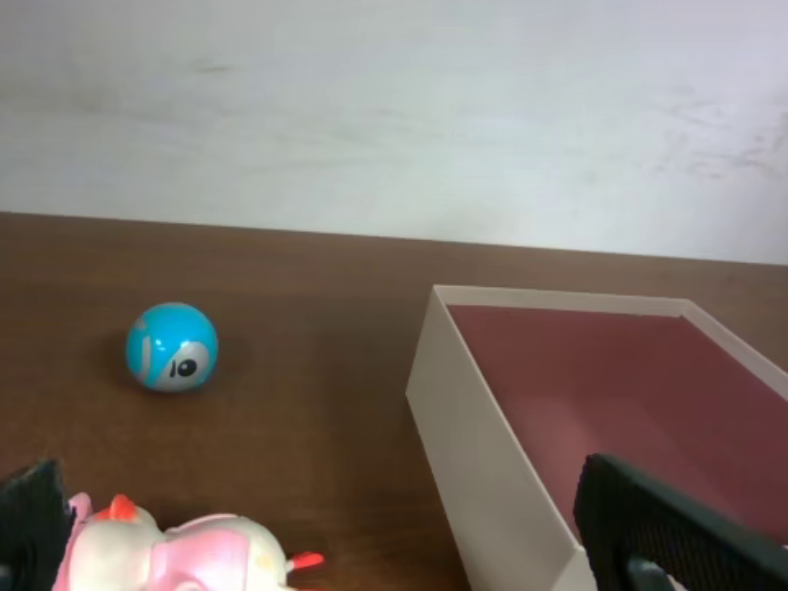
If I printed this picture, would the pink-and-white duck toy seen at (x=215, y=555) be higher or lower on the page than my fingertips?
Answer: Lower
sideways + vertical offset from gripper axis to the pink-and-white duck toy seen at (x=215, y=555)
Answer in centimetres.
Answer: 4.4 to the left, then 11.2 down
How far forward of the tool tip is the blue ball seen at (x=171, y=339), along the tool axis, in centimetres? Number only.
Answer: 21.6
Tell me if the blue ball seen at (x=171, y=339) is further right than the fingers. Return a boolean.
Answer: False
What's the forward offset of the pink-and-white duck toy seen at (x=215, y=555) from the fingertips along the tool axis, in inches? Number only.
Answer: 2.9
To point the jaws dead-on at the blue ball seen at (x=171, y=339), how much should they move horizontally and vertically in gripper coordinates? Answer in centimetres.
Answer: 9.8 to the left, then 9.8 down
